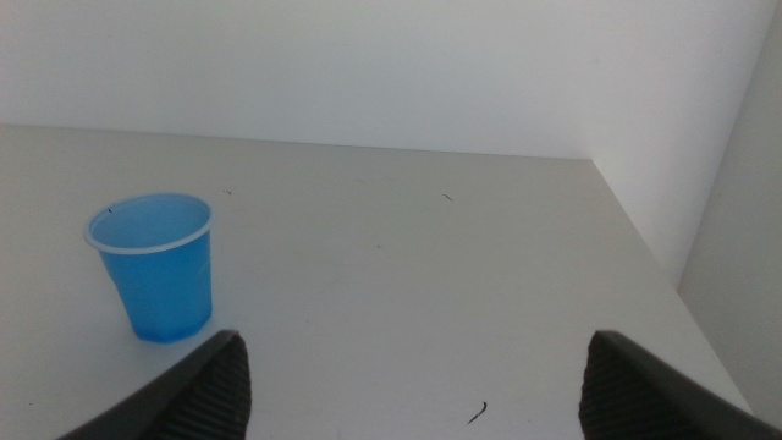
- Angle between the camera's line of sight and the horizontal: 29°
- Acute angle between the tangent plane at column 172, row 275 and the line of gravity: 7°
